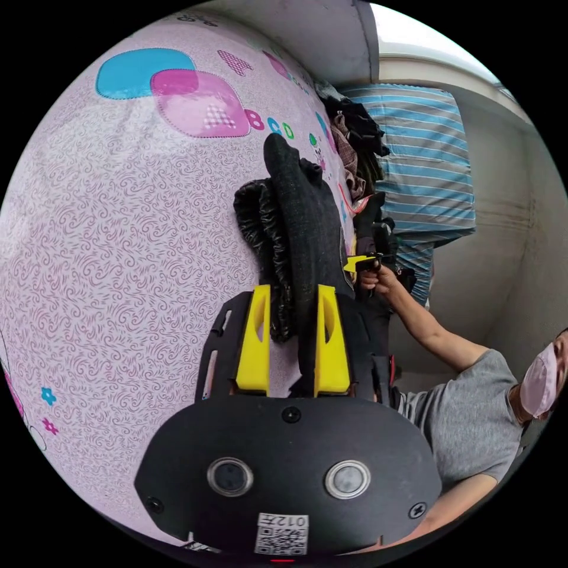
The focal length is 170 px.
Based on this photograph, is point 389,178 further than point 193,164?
Yes

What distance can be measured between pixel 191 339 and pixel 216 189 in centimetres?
16.7

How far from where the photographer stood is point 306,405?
0.049 metres

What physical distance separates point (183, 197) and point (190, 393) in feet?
0.649

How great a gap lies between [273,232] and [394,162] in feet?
5.030

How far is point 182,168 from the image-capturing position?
123mm

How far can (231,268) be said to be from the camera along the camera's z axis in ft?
0.620

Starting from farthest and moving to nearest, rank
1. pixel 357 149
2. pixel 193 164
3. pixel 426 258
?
pixel 426 258 → pixel 357 149 → pixel 193 164

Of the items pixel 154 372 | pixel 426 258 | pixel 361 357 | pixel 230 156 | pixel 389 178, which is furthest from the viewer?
pixel 426 258

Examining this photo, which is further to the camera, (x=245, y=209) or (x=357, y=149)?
(x=357, y=149)

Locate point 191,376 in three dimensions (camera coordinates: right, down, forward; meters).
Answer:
(-0.098, 0.088, 0.139)

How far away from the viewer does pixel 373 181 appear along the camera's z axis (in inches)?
35.11

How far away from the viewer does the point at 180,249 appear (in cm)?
13.5

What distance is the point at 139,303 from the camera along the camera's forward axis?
10.3cm

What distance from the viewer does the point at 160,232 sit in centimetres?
11.7

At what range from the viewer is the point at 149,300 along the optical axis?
111 mm

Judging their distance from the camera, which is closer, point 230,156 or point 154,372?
point 154,372

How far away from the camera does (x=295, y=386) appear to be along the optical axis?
0.297 metres

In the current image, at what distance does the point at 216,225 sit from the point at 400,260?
2.011m

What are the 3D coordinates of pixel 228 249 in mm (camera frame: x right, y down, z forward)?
(-70, -46, 184)

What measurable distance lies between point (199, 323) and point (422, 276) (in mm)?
2237

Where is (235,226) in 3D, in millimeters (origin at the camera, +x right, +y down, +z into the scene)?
(-64, -77, 192)

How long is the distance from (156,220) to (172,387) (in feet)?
0.507
